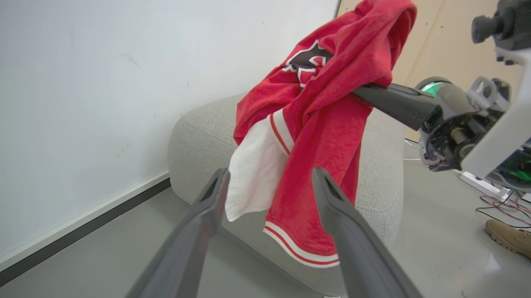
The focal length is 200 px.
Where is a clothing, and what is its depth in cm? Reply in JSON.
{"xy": [301, 114], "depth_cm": 18.4}
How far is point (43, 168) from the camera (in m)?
0.41
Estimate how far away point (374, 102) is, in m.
0.17
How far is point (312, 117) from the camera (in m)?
0.18
